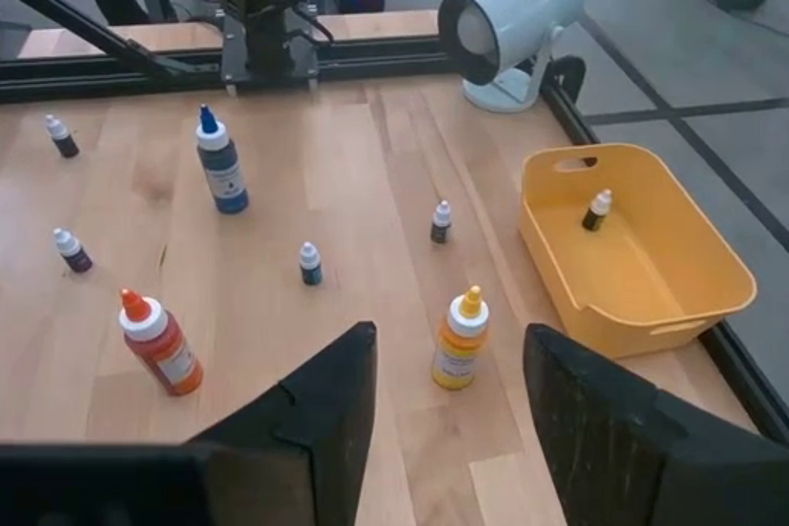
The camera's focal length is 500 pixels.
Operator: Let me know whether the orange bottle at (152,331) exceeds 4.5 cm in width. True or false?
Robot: False
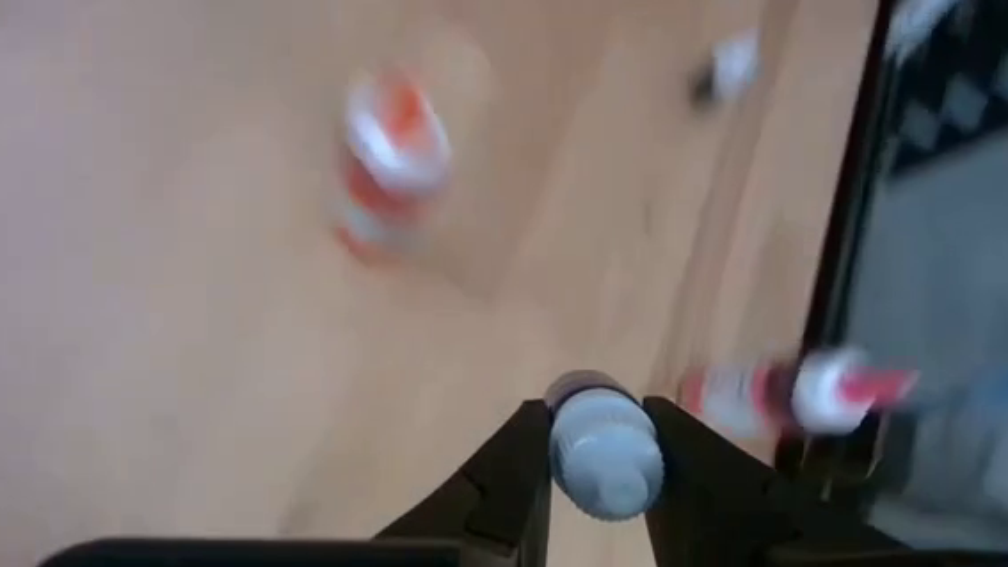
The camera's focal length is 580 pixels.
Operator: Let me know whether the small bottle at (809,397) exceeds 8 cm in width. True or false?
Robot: False
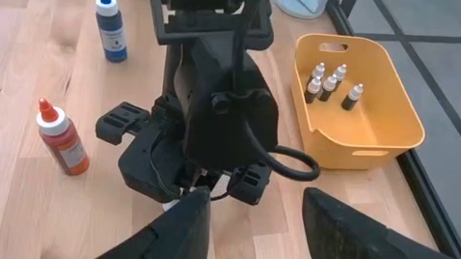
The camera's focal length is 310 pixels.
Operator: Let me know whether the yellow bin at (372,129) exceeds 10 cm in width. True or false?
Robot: True
